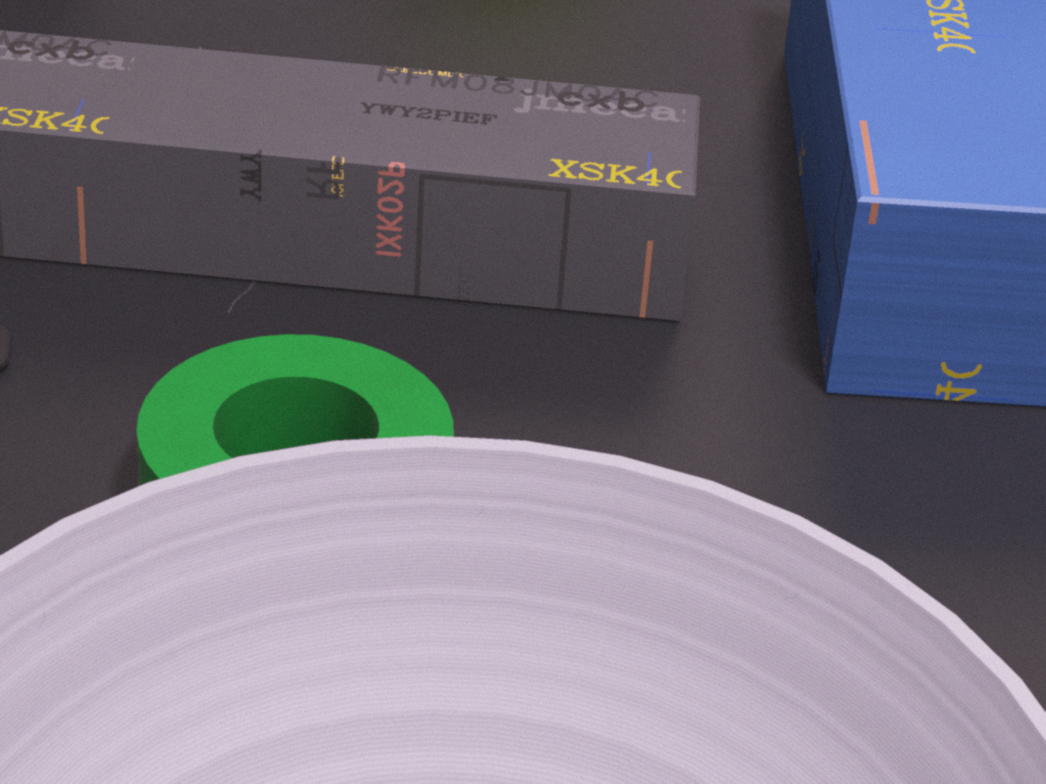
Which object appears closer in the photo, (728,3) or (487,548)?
(487,548)

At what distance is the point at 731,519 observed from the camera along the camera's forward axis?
425mm

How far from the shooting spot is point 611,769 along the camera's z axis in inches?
16.90

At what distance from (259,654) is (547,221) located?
15.4cm

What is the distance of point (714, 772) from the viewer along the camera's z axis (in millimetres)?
423

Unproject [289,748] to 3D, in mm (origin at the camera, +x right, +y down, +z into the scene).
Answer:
(-39, 60, 427)

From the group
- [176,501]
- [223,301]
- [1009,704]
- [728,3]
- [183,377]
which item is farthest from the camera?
[728,3]

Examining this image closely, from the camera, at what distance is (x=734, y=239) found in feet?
1.94

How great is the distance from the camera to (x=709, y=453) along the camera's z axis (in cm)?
52.5

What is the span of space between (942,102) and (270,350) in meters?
0.15

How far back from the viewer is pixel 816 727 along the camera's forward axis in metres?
0.42

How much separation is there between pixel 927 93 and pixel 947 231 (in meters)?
0.04

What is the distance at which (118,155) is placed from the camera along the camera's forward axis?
21.57 inches

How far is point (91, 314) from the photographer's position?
55.1 cm

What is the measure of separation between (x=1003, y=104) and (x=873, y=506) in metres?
0.10

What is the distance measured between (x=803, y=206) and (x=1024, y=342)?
8.7 centimetres

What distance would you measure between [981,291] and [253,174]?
15.6 cm

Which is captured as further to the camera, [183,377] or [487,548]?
[183,377]

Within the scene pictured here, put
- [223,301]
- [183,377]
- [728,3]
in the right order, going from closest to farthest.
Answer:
[183,377] → [223,301] → [728,3]

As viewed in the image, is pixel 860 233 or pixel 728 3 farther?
pixel 728 3

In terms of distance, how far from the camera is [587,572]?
43.4cm

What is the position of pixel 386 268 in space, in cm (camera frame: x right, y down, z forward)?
(-3.0, -2.7, 55.9)

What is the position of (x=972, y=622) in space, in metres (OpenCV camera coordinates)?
(0.086, 0.044, 0.487)
